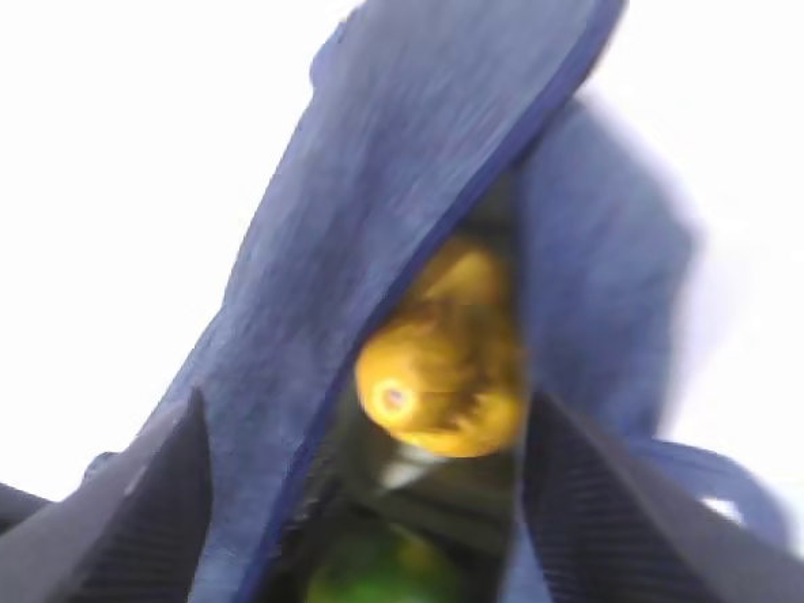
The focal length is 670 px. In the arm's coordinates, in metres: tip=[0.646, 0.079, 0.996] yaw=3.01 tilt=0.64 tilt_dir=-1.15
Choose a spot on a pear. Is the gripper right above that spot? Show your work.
Pear: at (444, 383)
Where the gripper would land: (445, 417)
Offset right in the picture ~ 0.001 m
Offset up in the picture ~ 0.009 m
Picture right, in the arm's axes = (cos(yaw), sin(yaw)) = (cos(3.01), sin(3.01)) = (-0.991, 0.131)
Picture up, in the arm's axes = (-sin(yaw), cos(yaw)) = (-0.131, -0.991)
Move = offset right * picture right + offset up * picture up = 0.001 * (-0.991, 0.131) + 0.009 * (-0.131, -0.991) = (-0.002, -0.009) m
Target = tip + move = (0.646, 0.079) + (-0.002, -0.009) = (0.644, 0.070) m
Distance to move = sqrt((-0.002)**2 + (-0.009)**2) = 0.009 m
Lined up (within 0.02 m)? 0.009 < 0.02, so yes
